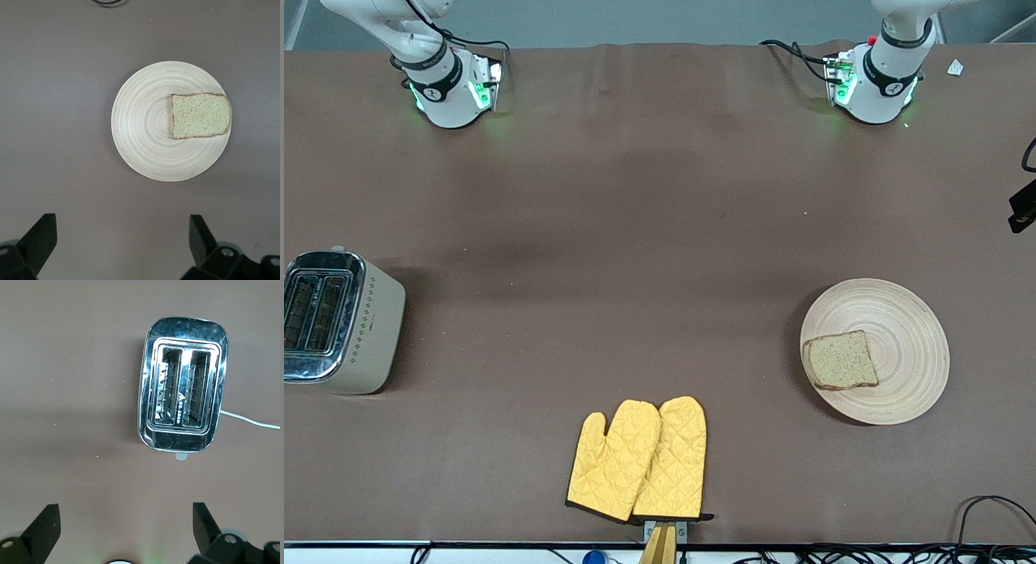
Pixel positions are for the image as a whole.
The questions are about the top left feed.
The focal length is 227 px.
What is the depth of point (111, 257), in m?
0.659
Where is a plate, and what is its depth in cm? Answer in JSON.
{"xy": [141, 137], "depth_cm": 60.2}
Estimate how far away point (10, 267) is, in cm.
9.0
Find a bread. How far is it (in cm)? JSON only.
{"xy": [201, 115], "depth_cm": 56.1}
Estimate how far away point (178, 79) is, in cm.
57.2
